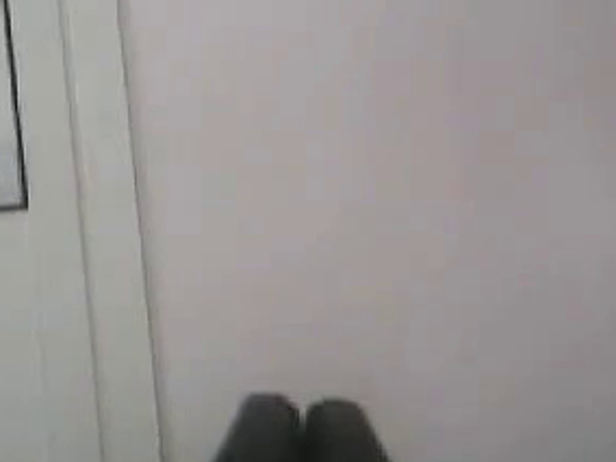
Operator: Estimate the camera's range to the point at (369, 187). A rough figure will do. Answer in a sentence.
Robot: That's 111cm.
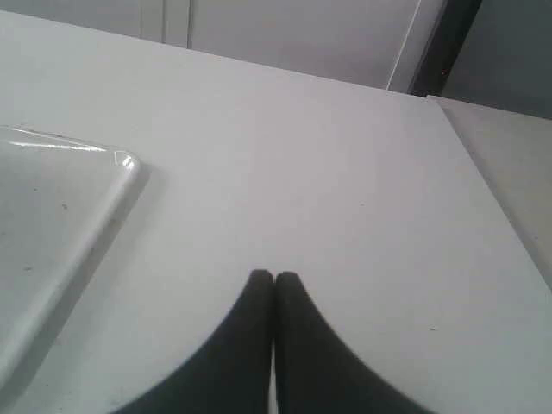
Operator: Estimate the camera's range to the point at (362, 268). A rough figure will do. Answer in a sentence.
Robot: That's 36cm.
